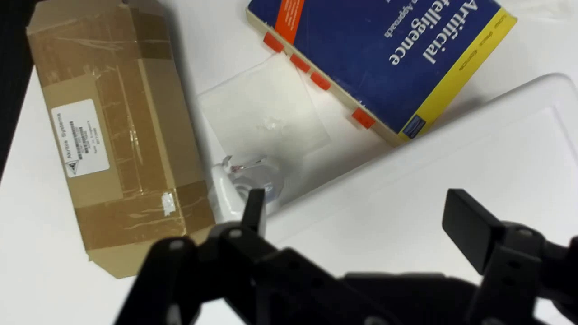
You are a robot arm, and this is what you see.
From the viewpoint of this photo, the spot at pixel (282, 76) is 0.406 m away.
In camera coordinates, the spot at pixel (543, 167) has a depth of 0.300 m.
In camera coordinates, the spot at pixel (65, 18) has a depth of 0.342 m.
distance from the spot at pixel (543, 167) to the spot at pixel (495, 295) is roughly 0.287 m
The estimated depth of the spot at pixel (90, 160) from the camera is 0.353 m.
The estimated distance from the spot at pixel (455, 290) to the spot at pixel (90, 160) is 0.370 m.
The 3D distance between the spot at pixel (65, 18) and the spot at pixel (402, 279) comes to 0.405 m.
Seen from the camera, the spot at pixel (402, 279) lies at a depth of 0.096 m.
